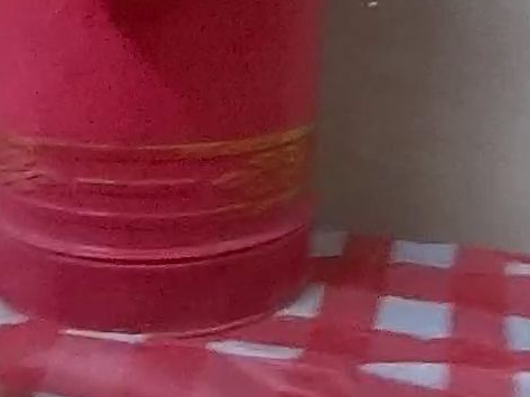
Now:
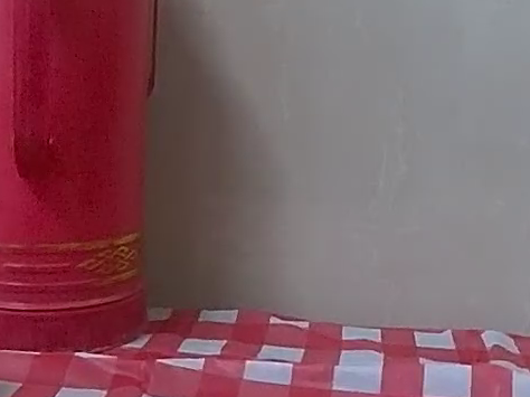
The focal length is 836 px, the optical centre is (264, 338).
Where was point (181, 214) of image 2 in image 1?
[360, 84]
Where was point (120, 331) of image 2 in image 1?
[278, 285]
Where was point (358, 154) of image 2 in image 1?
out of view
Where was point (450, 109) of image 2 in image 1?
out of view
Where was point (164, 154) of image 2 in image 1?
out of view
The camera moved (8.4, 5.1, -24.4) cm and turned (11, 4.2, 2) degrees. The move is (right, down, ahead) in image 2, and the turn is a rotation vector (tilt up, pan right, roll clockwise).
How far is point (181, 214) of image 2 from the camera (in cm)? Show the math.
In image 1: (360, 84)
Lens distortion: too large to triangulate
Depth ~ 68.3 cm
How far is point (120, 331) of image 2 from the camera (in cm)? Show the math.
In image 1: (278, 285)
Lens distortion: small
Corrected for the turn = (278, 285) rotated by (-11, -4.2, -2) degrees = (217, 447)
Disparity in y = 447 - 331 = 116 px
Pixels from centre = 447 - 338 = 109 px
Depth = (focal length * move down - pixels from centre * move ahead) / disparity = (836 * 5.1 - 109 * (-24.4)) / 116 = (4263.6 - (-2659.6)) / 116 = 6923.2 / 116 = 59.7 cm
